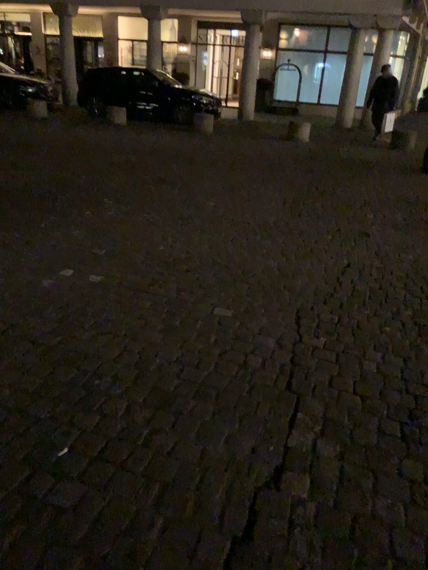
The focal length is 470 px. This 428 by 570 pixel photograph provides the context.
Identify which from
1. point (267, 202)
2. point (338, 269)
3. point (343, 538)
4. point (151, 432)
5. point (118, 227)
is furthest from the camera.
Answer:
point (267, 202)

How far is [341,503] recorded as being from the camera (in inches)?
59.0

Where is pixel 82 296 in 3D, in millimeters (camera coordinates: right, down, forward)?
(-745, 99, 2701)

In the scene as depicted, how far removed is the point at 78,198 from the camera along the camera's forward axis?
15.2 ft

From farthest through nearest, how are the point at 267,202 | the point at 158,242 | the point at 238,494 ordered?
1. the point at 267,202
2. the point at 158,242
3. the point at 238,494

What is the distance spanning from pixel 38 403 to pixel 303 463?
40.1 inches

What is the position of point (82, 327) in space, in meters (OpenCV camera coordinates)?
(-0.66, 0.24, 2.38)

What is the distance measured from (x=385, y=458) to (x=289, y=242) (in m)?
2.39

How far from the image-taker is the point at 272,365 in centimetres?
219

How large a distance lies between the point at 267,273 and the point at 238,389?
135cm

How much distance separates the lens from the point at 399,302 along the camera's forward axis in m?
2.95

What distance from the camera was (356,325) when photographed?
104 inches

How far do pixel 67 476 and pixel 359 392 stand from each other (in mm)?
1234

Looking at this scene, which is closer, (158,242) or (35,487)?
(35,487)

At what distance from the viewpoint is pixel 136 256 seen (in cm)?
336

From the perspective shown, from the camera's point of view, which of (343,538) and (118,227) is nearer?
(343,538)

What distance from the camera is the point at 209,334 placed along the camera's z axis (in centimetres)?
242

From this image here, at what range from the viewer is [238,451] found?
1670 mm

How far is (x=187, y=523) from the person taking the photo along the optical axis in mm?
1391

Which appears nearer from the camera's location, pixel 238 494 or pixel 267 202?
pixel 238 494

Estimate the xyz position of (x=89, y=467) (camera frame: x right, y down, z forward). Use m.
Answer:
(-0.41, 0.62, 1.55)

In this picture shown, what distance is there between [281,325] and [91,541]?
151 centimetres

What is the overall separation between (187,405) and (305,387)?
21.0 inches
